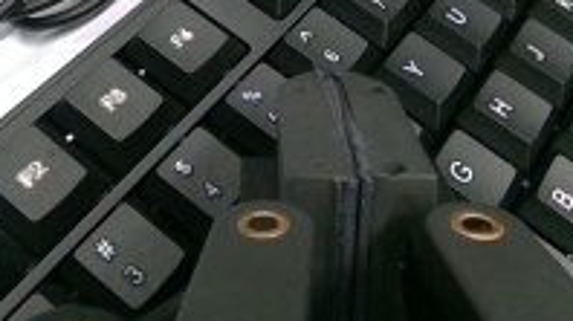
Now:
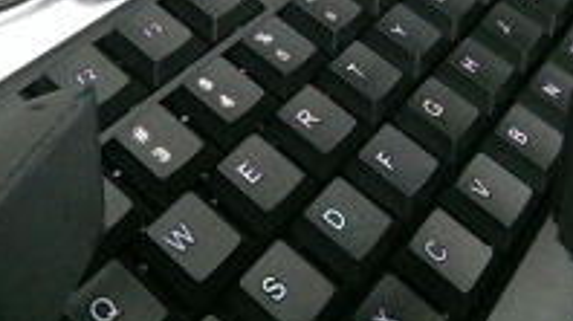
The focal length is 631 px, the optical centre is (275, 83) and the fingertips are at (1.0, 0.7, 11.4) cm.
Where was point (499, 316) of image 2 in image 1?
out of view
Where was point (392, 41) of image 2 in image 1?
[406, 84]
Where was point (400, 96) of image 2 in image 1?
[425, 156]
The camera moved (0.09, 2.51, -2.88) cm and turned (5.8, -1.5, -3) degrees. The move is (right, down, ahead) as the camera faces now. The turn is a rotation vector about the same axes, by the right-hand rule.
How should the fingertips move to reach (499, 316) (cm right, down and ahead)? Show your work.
In image 1: out of view, so can't triangulate
Depth: about 11.9 cm
Right of the camera = (x - centre x) * depth / focal length = (499 - 275) * 11.9 / 631 = 4.2 cm
Down from the camera = (y - centre y) * depth / focal length = (316 - 83) * 11.9 / 631 = 4.4 cm
Offset = (right, down, depth) - fingertips = (4.2, 4.4, 11.9) - (1.0, 0.7, 11.4) = (3.2, 3.7, 0.5) cm
Between the fingers? no
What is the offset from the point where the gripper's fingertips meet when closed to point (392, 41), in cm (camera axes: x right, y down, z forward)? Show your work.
In image 1: (406, 84)
Lens distortion: small
Without the rotation = (406, 84) rotated by (-5.8, 1.5, 3) degrees = (422, 156)
Disparity in y = 156 - 41 = 115 px
Pixels from centre = 156 - 83 = 73 px
Depth = (focal length * move down - pixels from centre * move ahead) / disparity = (631 * 2.51 - 73 * (-2.88)) / 115 = (1583.81 - (-210.24)) / 115 = 1794.05 / 115 = 15.6 cm
Right of the camera = (x - centre x) * depth / focal length = (392 - 275) * 15.6 / 631 = 2.9 cm
Down from the camera = (y - centre y) * depth / focal length = (41 - 83) * 15.6 / 631 = -1.0 cm
Offset = (right, down, depth) - fingertips = (2.9, -1.0, 15.6) - (1.0, 0.7, 11.4) = (1.9, -1.7, 4.2) cm
Between the fingers? no
